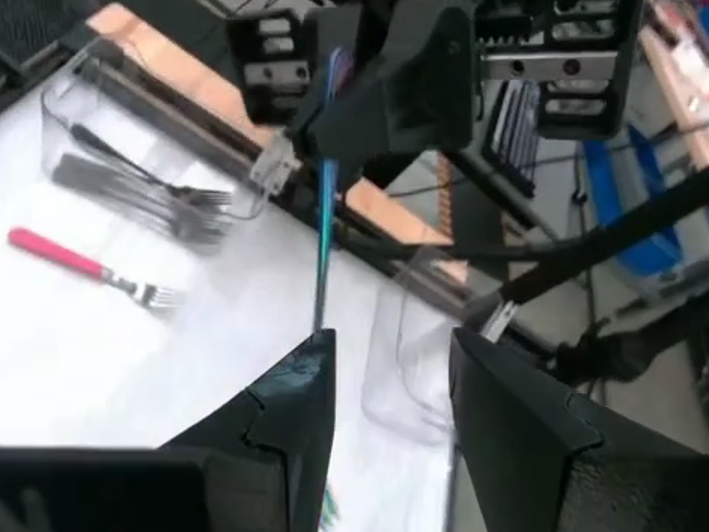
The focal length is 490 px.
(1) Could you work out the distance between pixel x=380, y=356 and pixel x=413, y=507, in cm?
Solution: 20.2cm
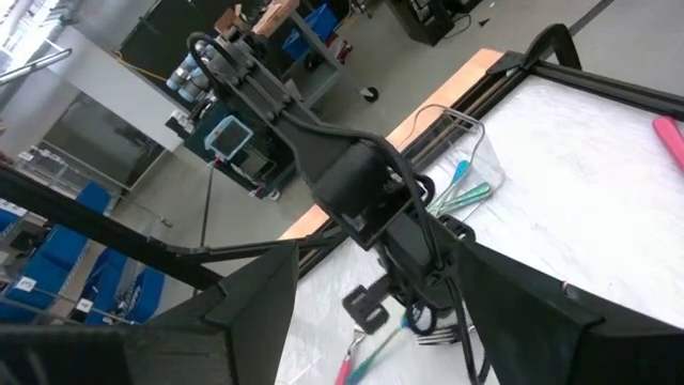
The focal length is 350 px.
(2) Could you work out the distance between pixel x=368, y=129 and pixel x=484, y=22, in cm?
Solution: 109.9cm
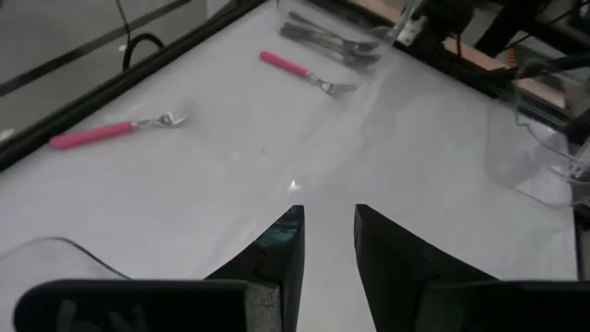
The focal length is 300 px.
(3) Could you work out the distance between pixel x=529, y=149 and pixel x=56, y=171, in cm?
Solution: 78.1cm
